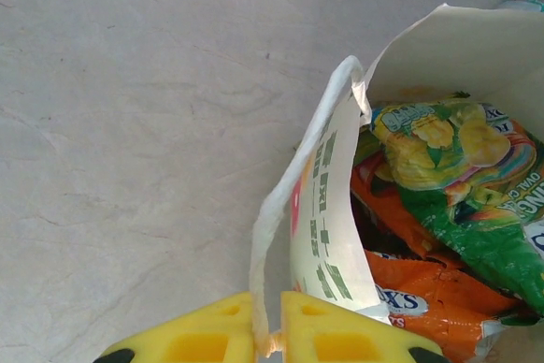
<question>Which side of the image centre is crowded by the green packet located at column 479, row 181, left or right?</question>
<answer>right</answer>
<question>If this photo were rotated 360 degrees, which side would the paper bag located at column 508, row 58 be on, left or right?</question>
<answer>right</answer>
